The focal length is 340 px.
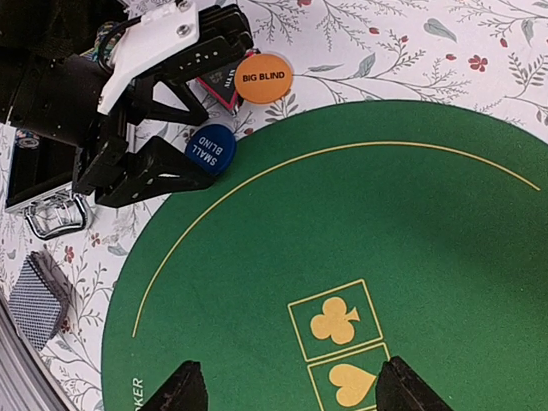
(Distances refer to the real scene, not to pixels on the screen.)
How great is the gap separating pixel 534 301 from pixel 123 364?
33.0cm

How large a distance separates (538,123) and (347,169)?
15.6cm

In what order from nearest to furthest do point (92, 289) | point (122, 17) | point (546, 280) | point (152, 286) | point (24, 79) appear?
point (24, 79) → point (546, 280) → point (152, 286) → point (92, 289) → point (122, 17)

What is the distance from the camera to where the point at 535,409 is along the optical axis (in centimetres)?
15.4

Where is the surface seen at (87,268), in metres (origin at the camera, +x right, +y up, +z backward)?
(-0.187, -0.063, -0.303)

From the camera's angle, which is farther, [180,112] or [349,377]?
[180,112]

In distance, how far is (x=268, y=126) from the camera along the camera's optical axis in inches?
10.50

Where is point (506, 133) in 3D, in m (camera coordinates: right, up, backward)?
(0.168, 0.052, -0.204)

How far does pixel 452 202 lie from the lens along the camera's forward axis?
0.683 feet

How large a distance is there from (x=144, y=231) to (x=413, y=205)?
0.220m

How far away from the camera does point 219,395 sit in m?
0.231

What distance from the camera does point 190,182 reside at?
0.820ft

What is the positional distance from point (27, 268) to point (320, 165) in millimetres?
323

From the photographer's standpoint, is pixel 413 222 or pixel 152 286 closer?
pixel 413 222

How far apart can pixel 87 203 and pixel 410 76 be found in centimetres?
32.7

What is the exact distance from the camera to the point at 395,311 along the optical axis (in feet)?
0.675

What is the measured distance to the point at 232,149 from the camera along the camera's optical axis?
26.8cm

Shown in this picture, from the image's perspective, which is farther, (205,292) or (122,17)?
(122,17)

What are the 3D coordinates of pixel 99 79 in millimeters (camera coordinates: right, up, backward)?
(-107, 76, -180)

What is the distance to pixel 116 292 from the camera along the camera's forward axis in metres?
0.282

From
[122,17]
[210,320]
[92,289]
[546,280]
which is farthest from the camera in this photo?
[122,17]

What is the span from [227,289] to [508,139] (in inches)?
9.27

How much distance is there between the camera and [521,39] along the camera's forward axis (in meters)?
0.212
